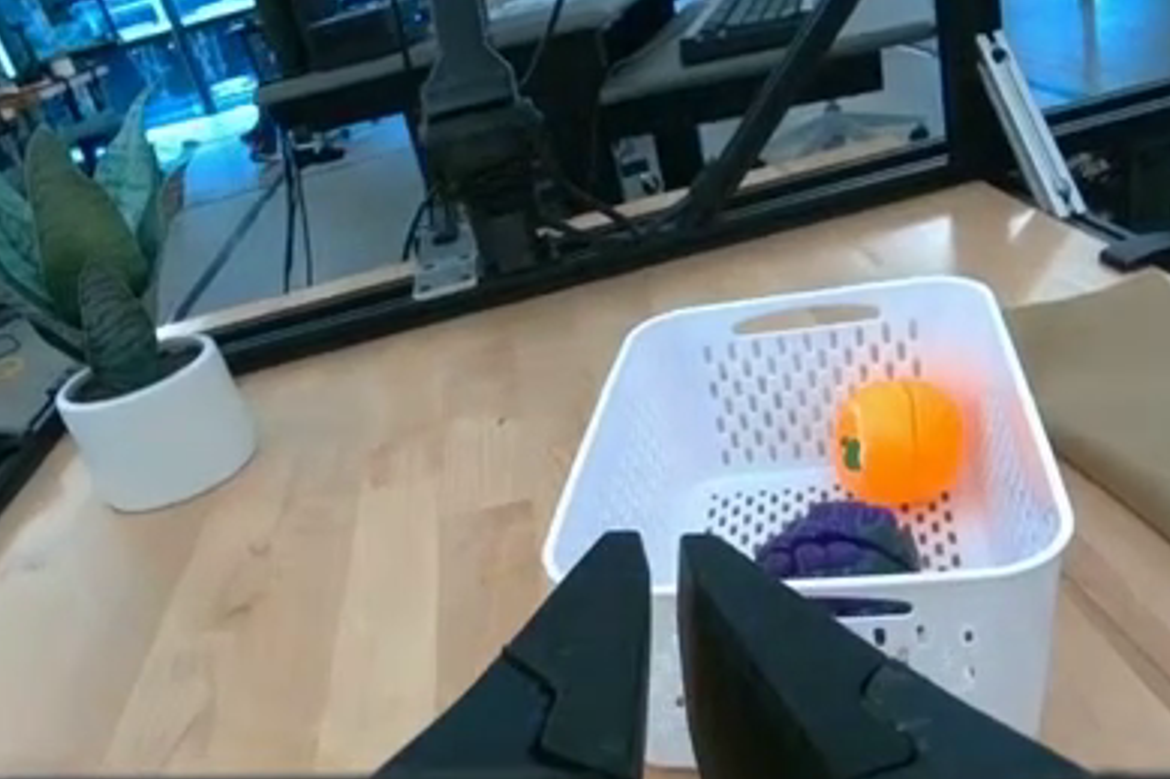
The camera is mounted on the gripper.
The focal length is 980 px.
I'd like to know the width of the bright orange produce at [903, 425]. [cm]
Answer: 4.9 centimeters
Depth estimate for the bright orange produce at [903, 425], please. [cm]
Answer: 38.3 centimeters
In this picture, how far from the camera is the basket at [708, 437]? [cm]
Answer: 43.1 centimeters
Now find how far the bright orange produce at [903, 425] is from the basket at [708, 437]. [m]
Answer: 0.086 meters
